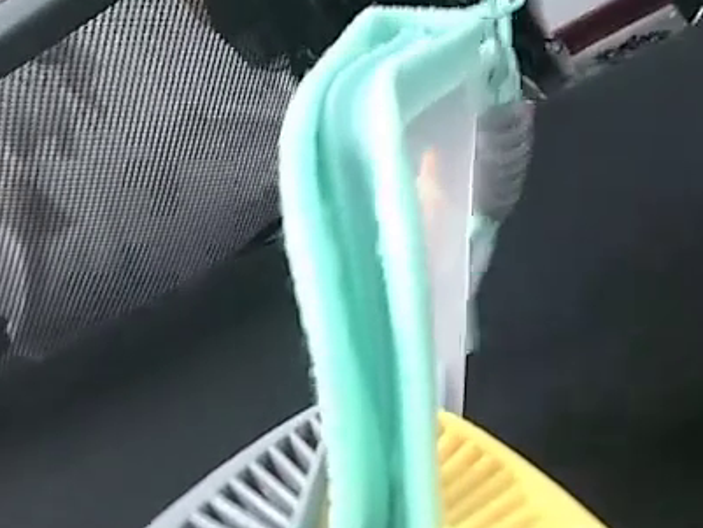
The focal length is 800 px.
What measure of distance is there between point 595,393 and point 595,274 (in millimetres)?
65

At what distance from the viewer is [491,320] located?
0.361 metres

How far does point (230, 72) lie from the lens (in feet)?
1.800

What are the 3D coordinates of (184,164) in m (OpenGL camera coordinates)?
(-0.120, 0.072, -0.590)

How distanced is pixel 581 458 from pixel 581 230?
0.124 metres

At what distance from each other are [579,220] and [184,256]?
36.5 cm

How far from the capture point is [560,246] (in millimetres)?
373

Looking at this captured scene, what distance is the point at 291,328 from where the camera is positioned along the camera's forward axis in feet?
1.407

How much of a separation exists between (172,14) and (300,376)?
254 millimetres

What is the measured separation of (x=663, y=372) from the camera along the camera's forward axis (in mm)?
299

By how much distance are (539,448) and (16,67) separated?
15.85 inches

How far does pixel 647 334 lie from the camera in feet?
1.035

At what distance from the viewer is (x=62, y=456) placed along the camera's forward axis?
44.4 centimetres

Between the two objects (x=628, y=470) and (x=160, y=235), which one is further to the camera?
(x=160, y=235)

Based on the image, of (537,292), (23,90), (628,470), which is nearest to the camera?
(628,470)

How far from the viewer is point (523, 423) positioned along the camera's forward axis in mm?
314

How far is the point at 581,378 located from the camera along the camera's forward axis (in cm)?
31.6

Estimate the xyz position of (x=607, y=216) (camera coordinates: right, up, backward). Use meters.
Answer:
(0.122, 0.023, -0.373)

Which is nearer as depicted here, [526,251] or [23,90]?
[526,251]

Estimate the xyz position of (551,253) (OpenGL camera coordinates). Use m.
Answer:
(0.095, 0.005, -0.372)

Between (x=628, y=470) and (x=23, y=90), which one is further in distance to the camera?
(x=23, y=90)

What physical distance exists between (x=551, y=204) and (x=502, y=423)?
129 millimetres

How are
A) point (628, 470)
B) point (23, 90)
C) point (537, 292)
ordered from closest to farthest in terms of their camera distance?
1. point (628, 470)
2. point (537, 292)
3. point (23, 90)
